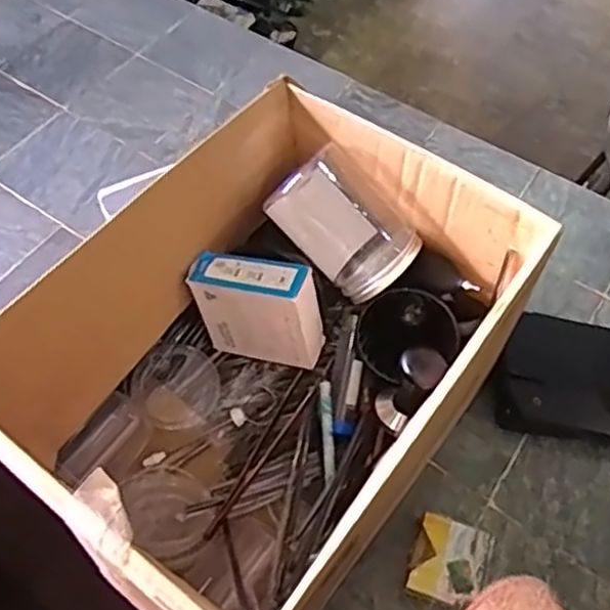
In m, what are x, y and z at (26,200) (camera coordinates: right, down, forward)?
(-0.364, -0.139, 0.903)

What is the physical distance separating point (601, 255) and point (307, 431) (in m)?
0.452

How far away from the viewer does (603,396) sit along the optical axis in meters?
0.726

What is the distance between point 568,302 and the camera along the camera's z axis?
0.833m

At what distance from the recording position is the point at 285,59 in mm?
1103

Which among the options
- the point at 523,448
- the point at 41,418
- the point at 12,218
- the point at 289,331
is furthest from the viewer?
the point at 12,218

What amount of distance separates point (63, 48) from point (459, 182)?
2.529ft

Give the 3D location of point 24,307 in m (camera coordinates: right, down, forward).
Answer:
(-0.211, 0.000, 0.524)

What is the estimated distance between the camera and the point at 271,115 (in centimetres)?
65.9

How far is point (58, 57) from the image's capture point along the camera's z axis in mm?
1079

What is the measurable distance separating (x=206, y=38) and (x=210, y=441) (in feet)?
2.252

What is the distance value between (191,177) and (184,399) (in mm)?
236

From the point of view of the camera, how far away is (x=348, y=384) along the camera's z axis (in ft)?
2.257

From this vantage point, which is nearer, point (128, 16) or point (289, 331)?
point (289, 331)

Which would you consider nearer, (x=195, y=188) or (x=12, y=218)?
(x=195, y=188)

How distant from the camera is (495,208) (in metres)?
0.587

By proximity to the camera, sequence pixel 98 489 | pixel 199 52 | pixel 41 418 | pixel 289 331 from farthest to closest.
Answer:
1. pixel 199 52
2. pixel 289 331
3. pixel 41 418
4. pixel 98 489

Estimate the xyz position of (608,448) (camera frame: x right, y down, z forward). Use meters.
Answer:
(0.316, 0.147, 0.731)

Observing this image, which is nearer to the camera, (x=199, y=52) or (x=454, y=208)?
(x=454, y=208)

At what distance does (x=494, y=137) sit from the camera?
2573 mm

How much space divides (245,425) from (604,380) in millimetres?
378

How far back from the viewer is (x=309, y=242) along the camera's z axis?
707 mm

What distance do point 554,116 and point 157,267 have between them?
2.331 metres
